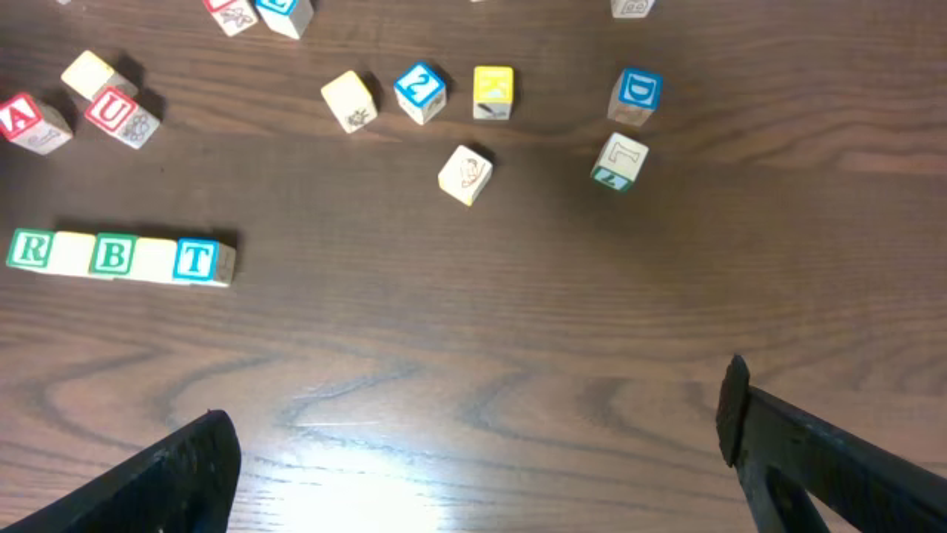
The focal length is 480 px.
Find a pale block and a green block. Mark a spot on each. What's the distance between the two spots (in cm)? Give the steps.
Pale block: at (465, 175), depth ≈ 36.1 cm
Green block: at (31, 246), depth ≈ 34.8 cm
Offset in the image plane ≈ 32.1 cm
Depth offset = 36.1 - 34.8 = 1.3 cm
Straight-line distance = sqrt(offset in the image plane^2 + depth offset^2) = sqrt(32.1^2 + 1.3^2) = 32.1 cm
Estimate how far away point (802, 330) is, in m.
0.377
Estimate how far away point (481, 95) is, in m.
0.371
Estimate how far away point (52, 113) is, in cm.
38.0
